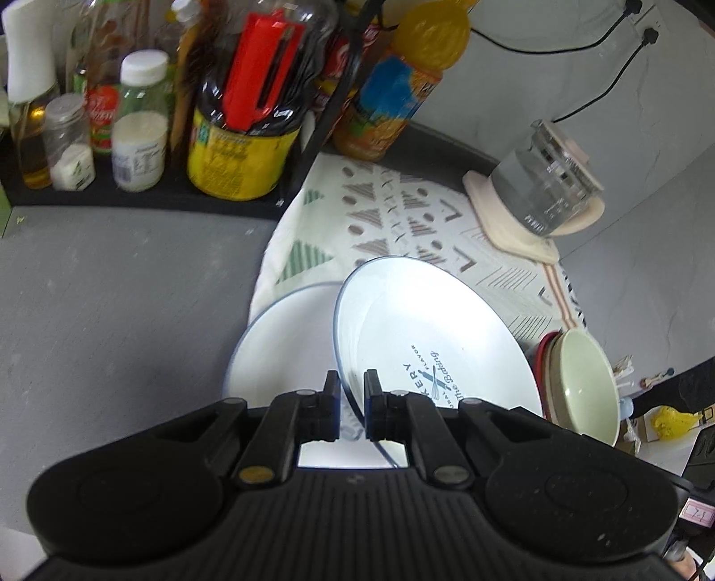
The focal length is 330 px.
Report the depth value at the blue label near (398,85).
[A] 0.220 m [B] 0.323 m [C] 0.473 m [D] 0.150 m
B
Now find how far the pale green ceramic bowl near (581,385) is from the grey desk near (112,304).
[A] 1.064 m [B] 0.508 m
B
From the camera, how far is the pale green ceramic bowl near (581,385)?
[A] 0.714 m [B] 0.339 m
B
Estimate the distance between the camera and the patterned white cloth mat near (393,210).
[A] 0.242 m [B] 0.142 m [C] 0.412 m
C
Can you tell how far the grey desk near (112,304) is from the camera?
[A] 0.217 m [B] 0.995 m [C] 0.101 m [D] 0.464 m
A
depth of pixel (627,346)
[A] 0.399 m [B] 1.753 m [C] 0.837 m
C
